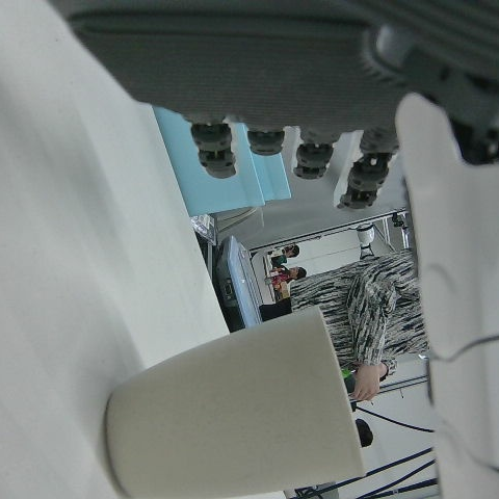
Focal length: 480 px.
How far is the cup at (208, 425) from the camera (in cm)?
19.3
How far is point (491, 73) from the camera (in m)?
0.061
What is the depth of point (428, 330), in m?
0.093
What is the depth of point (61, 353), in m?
0.180
